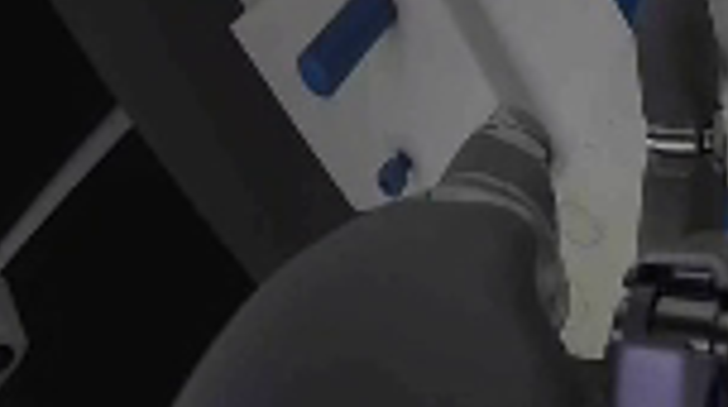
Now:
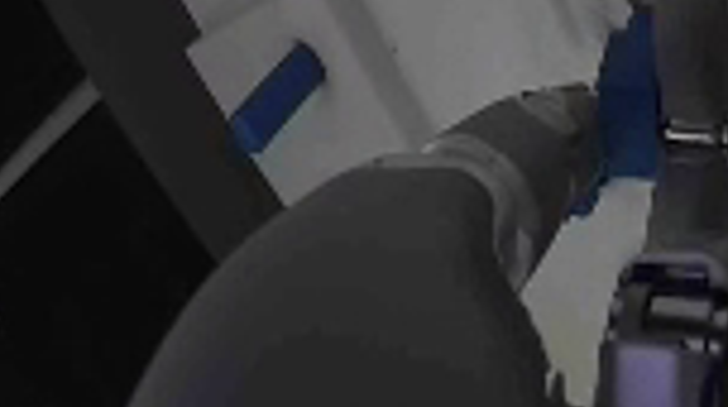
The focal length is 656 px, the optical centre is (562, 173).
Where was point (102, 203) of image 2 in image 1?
[132, 241]
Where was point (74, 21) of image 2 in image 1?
[102, 36]
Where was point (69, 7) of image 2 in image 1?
[97, 20]
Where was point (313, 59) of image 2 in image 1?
out of view
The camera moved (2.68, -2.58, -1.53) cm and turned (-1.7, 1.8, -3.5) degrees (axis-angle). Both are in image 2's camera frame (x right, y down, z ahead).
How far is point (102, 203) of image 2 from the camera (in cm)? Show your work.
In image 1: (132, 241)
Lens distortion: too large to triangulate
Depth ≈ 109.9 cm
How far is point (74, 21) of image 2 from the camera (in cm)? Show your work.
In image 1: (102, 36)
Lens distortion: too large to triangulate
Depth ≈ 48.4 cm
